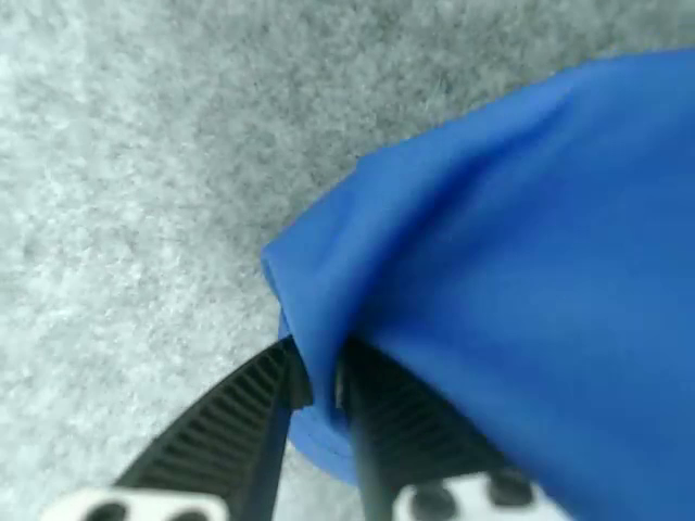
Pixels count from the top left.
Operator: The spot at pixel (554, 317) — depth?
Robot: approx. 12.0 cm
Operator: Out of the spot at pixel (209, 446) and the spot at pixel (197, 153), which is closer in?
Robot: the spot at pixel (209, 446)
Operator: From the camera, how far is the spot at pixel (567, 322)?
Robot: approx. 12.0 cm
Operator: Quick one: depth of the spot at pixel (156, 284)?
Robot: approx. 13.8 cm
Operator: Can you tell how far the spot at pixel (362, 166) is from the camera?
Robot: approx. 12.5 cm
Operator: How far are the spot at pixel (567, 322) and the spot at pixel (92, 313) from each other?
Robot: approx. 12.8 cm
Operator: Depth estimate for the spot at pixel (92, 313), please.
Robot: approx. 14.1 cm
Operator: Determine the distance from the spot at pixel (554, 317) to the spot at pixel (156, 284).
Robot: approx. 10.6 cm
